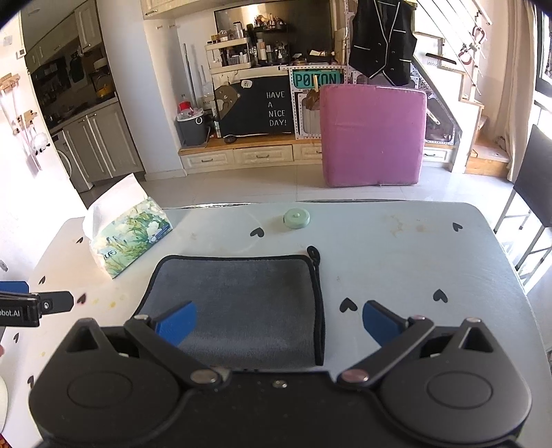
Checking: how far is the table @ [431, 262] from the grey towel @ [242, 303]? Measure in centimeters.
~33.2 cm

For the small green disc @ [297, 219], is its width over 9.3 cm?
No

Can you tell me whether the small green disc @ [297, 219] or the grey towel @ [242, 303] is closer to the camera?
The grey towel, by the look of it.

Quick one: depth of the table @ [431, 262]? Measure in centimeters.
The depth is 40.0 cm.

